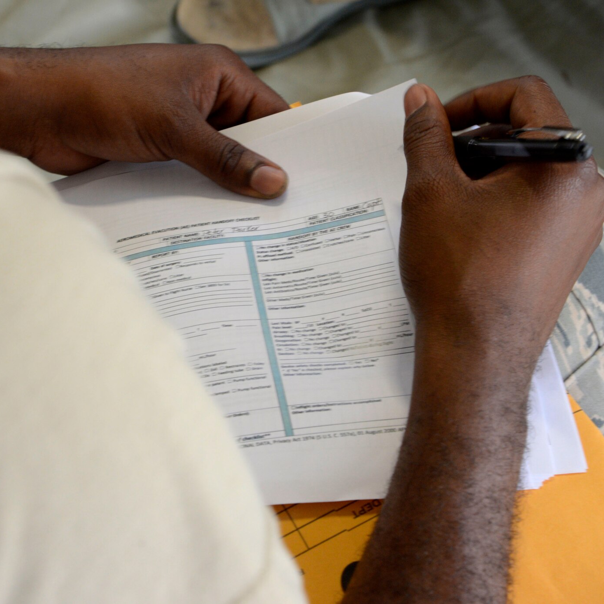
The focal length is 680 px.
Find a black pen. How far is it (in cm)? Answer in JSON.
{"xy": [520, 146], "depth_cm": 37.5}
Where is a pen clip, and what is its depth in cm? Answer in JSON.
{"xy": [551, 131], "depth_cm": 37.9}
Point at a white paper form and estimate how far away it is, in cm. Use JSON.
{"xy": [287, 296], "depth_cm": 44.3}
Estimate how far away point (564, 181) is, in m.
0.38
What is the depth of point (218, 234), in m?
0.47
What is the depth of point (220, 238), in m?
0.47
